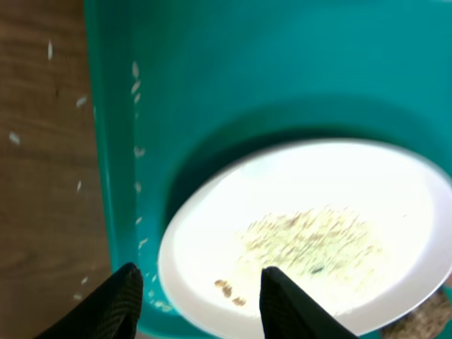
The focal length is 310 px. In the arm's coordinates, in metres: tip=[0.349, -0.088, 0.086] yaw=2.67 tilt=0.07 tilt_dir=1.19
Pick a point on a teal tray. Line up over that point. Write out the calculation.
Teal tray: at (273, 72)
Going straight down, the gripper lands at: (200, 149)
Gap right in the image ~ 0.035 m
Gap up in the image ~ 0.043 m
Image right, in the arm's axes = (cos(yaw), sin(yaw)) = (cos(2.67), sin(2.67)) = (-0.891, 0.454)
Image up, in the arm's axes = (-sin(yaw), cos(yaw)) = (-0.454, -0.891)
Move = gap right * image right + gap up * image up = 0.035 * (-0.891, 0.454) + 0.043 * (-0.454, -0.891) = (-0.051, -0.022) m
New position = tip + move = (0.349, -0.088) + (-0.051, -0.022) = (0.298, -0.110) m
Length of the move = sqrt((-0.051)**2 + (-0.022)**2) = 0.056 m
Already lined up (within 0.02 m)? 0.056 >= 0.02, so no
